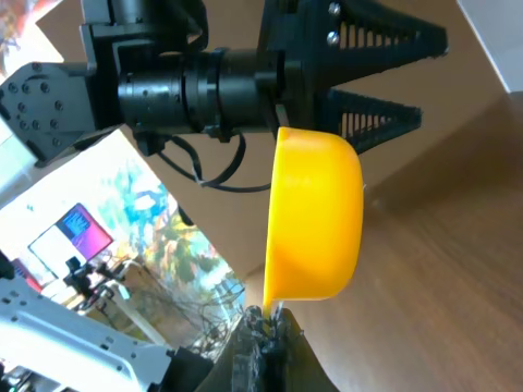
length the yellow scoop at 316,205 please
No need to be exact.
5 centimeters.
